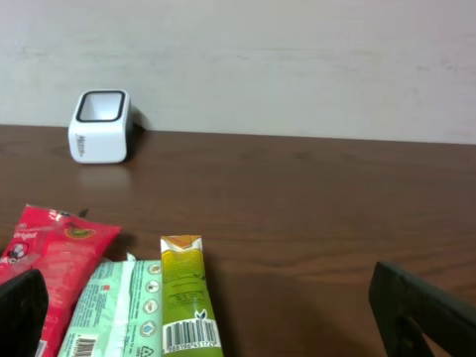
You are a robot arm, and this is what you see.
If the green packet at [116, 320] were shoved sideways into the barcode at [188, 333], which side of the green packet at [116, 320] would take the hit, left or right, as the camera sees it? Return JSON. -> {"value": "right"}
To set a cup at the far right of the pair in the image, next to which object should it go, the green packet at [116, 320] or the barcode? Return JSON. -> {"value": "the barcode"}
